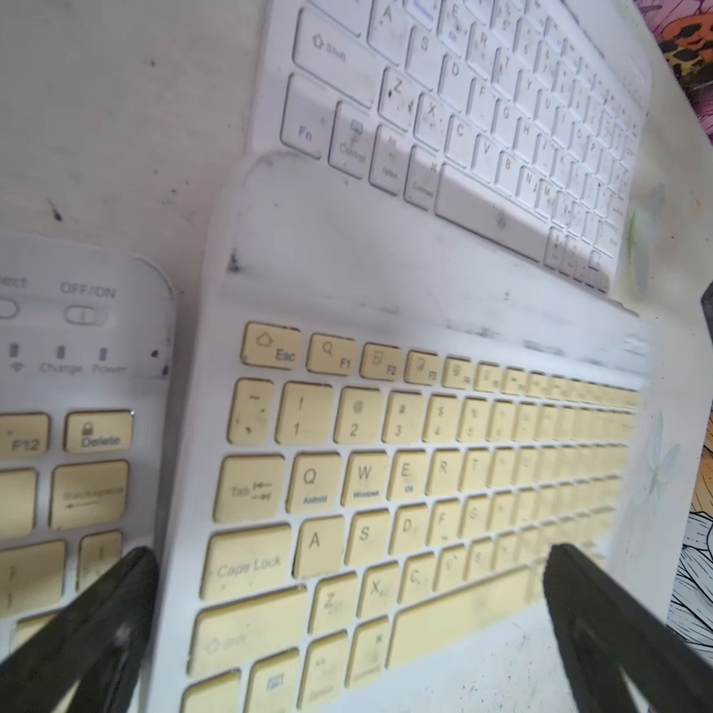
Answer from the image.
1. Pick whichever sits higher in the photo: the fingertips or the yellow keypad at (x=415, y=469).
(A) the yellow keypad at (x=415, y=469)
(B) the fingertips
A
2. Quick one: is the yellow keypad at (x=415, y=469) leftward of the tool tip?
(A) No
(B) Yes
A
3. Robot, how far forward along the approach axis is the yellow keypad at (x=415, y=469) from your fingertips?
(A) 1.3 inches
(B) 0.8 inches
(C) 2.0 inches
A
